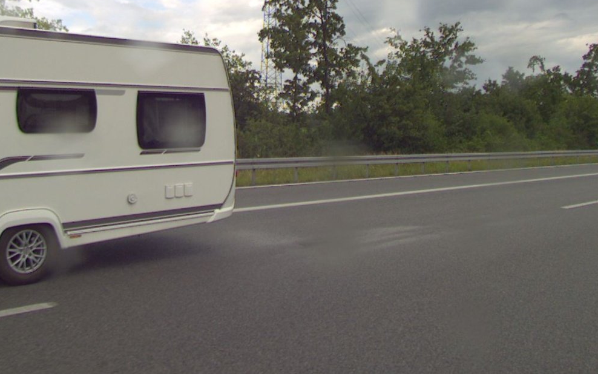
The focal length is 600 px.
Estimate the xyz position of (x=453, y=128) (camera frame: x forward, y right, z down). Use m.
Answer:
(40.75, 9.86, -3.71)

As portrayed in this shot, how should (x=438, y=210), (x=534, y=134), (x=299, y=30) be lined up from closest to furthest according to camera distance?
(x=438, y=210), (x=299, y=30), (x=534, y=134)

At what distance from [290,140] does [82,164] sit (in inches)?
876

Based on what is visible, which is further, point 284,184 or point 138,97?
point 284,184

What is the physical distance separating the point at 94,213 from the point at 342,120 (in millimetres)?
26180

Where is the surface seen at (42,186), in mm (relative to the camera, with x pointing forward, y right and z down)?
(5817, -2589, 10)

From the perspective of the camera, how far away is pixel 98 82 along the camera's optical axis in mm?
6152

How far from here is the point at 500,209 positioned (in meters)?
13.0

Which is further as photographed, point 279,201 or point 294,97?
point 294,97

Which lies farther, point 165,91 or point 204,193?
point 204,193

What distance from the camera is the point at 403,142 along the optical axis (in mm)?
33181

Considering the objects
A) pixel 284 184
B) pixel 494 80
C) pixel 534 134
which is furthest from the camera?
pixel 494 80

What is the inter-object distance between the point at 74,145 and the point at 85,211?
0.68 meters

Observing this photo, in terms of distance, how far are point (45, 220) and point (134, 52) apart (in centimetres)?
204

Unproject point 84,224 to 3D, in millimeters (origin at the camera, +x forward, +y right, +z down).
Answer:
(6189, -2275, 394)

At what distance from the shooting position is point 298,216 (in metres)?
11.1

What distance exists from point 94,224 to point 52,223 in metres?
0.47

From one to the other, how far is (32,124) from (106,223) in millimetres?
1316

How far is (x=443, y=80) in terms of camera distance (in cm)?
4587

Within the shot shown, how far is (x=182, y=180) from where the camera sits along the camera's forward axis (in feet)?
23.4

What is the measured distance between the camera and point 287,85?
3478cm

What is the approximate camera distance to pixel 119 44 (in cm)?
635

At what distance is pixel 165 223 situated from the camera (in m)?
6.96
